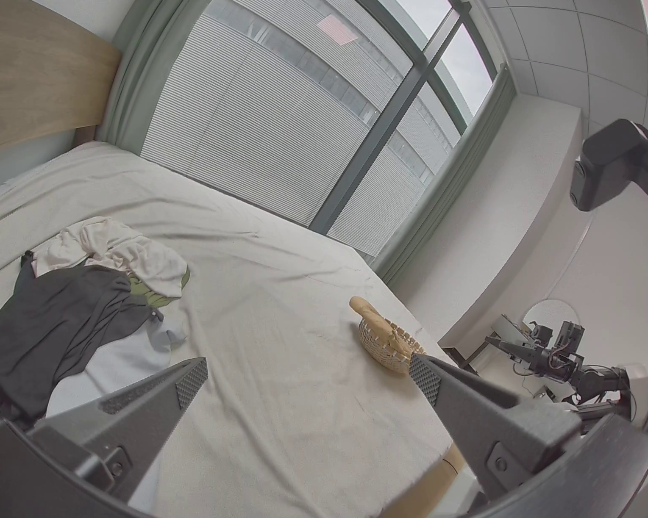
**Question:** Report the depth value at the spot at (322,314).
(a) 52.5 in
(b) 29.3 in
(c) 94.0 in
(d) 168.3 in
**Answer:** (b) 29.3 in

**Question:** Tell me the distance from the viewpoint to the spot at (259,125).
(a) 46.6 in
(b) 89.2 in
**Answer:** (a) 46.6 in

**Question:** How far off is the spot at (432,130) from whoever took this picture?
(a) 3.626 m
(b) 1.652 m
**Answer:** (b) 1.652 m

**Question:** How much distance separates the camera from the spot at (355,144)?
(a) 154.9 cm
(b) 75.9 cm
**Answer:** (a) 154.9 cm

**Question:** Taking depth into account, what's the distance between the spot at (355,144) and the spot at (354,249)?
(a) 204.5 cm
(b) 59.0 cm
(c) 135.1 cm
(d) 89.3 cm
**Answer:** (d) 89.3 cm

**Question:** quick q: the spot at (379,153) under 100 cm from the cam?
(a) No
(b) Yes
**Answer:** (a) No

